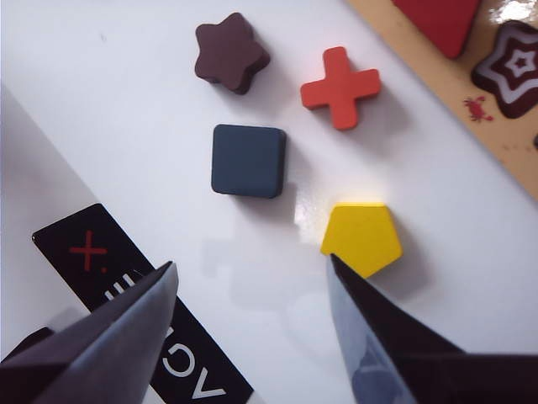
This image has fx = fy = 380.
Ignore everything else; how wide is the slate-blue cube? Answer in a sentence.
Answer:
For the slate-blue cube, the width is 1.4in.
